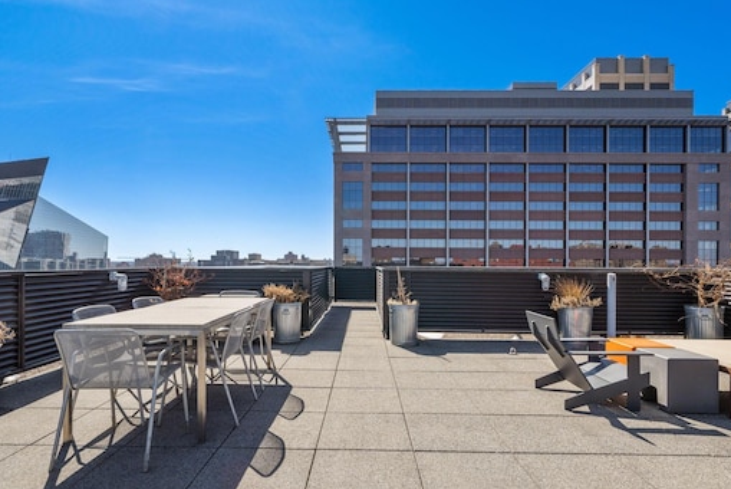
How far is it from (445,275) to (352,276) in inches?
395

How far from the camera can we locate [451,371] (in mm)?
5845

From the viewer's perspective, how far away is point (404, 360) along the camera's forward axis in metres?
6.61

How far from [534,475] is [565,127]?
5713 cm

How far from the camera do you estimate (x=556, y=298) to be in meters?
8.09

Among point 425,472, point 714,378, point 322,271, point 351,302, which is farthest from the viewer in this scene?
point 351,302

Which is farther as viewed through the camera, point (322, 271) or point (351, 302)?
point (351, 302)

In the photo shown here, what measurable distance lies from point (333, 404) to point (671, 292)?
801cm

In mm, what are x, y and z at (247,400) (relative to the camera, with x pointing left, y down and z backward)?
(1294, 1744, -4718)

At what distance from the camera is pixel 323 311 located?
1331cm

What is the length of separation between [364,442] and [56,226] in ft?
215

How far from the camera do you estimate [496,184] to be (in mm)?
51555

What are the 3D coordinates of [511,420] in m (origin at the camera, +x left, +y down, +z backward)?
(-1.42, 1.70, -3.85)

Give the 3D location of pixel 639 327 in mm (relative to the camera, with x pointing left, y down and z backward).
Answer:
(-5903, 1770, -8440)

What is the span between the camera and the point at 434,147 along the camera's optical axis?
173 feet

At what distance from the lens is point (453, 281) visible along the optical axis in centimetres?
908

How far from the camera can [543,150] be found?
170 feet

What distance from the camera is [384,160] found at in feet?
171

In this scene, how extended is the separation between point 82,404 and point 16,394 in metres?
1.00

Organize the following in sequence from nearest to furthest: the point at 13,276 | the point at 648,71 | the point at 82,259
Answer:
the point at 13,276 < the point at 82,259 < the point at 648,71

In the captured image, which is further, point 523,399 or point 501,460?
point 523,399

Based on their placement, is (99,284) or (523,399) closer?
(523,399)

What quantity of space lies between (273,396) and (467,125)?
52995 millimetres
